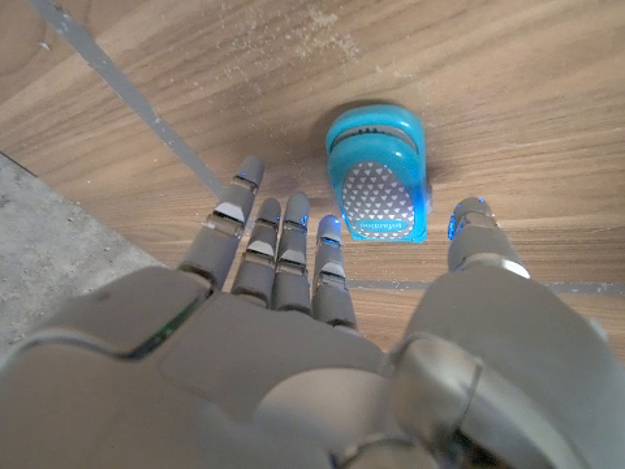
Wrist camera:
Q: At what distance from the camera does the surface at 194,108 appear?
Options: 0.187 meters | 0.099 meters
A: 0.187 meters
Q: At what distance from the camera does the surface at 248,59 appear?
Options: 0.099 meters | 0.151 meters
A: 0.151 meters
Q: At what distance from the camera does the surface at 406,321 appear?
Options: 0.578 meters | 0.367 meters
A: 0.367 meters
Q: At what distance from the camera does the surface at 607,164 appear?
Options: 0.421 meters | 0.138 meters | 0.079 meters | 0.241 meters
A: 0.138 meters
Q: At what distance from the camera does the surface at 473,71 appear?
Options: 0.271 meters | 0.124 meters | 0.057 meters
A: 0.124 meters
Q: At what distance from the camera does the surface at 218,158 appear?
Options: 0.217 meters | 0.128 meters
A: 0.217 meters
